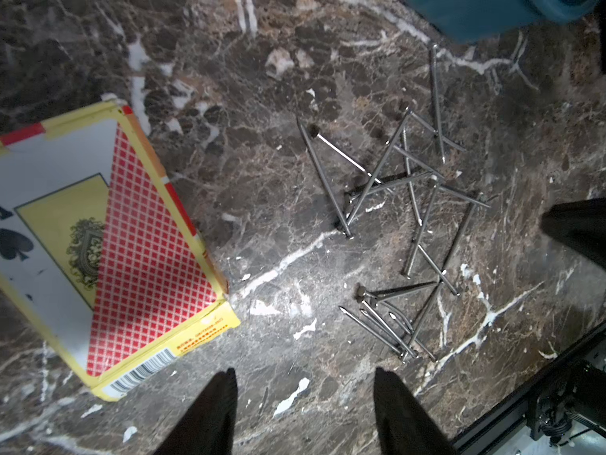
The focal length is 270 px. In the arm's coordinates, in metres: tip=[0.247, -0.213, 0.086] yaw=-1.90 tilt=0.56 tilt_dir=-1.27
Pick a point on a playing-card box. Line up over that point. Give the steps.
Playing-card box: pixel (55, 201)
Spot straight below the gripper: (252, 305)
Error right in the picture ~ -0.077 m
Error up in the picture ~ 0.060 m
Picture right, in the arm's axes = (cos(yaw), sin(yaw)) = (cos(-1.90), sin(-1.90)) = (-0.323, -0.946)
Picture up, in the arm's axes = (-sin(yaw), cos(yaw)) = (0.946, -0.323)
Move = error right * picture right + error up * picture up = -0.077 * (-0.323, -0.946) + 0.060 * (0.946, -0.323) = (0.082, 0.053) m
Goal = tip + move = (0.247, -0.213) + (0.082, 0.053) = (0.329, -0.160) m
Distance to move = sqrt(0.082**2 + 0.053**2) = 0.098 m
Already lined up (within 0.02 m)? 0.098 >= 0.02, so no
